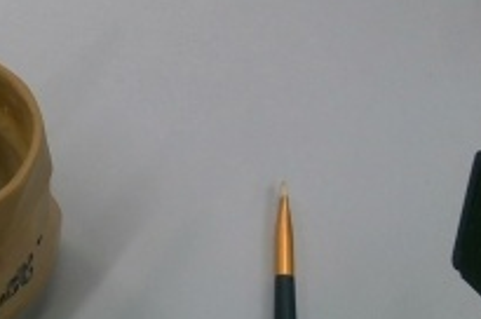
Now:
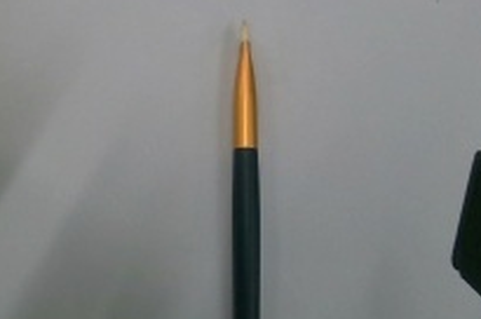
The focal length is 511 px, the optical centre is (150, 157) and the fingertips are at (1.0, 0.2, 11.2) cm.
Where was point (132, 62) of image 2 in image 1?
[197, 204]
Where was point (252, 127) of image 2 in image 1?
[289, 259]
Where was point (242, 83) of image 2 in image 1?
[282, 226]
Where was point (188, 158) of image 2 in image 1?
[239, 281]
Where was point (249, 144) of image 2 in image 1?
[287, 272]
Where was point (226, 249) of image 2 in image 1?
out of view
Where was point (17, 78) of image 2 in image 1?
[111, 208]
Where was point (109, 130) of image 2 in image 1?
[177, 253]
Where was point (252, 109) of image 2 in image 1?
[289, 246]
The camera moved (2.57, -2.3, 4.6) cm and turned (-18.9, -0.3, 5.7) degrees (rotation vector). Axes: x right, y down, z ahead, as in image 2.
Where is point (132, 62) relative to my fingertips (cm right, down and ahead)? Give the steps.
Same point in image 1: (197, 204)
Lens distortion: small
With the camera's turn undone = (197, 204) rotated by (18.9, 0.3, -5.7) degrees = (197, 28)
Disparity in x = 197 - 132 = 65 px
Pixels from centre = 197 - 150 = 47 px
Depth = (focal length * move right - pixels from centre * move ahead) / disparity = (511 * 2.57 - 47 * 4.6) / 65 = (1313.27 - 216.2) / 65 = 1097.07 / 65 = 16.9 cm
Right of the camera = (x - centre x) * depth / focal length = (132 - 150) * 16.9 / 511 = -0.6 cm
Down from the camera = (y - centre y) * depth / focal length = (62 - 157) * 16.9 / 511 = -3.1 cm
From the fingertips = (right, down, depth) - fingertips = (-0.6, -3.1, 16.9) - (1.0, 0.2, 11.2) = (-1.6, -3.3, 5.7) cm
Between the fingers? no
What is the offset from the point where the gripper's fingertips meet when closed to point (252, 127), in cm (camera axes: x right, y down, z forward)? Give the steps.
Same point in image 1: (289, 259)
Lens distortion: small
With the camera's turn undone = (289, 259) rotated by (18.9, 0.3, -5.7) degrees = (292, 75)
Disparity in y = 75 - 127 = -52 px
Pixels from centre = 75 - 157 = -82 px
Depth = (focal length * move down - pixels from centre * move ahead) / disparity = (511 * (-2.3) - (-82) * 4.6) / (-52) = (-1175.3 - (-377.2)) / (-52) = -798.1 / (-52) = 15.3 cm
Right of the camera = (x - centre x) * depth / focal length = (252 - 150) * 15.3 / 511 = 3.1 cm
Down from the camera = (y - centre y) * depth / focal length = (127 - 157) * 15.3 / 511 = -0.9 cm
From the fingertips = (right, down, depth) - fingertips = (3.1, -0.9, 15.3) - (1.0, 0.2, 11.2) = (2.1, -1.1, 4.1) cm
Between the fingers? no
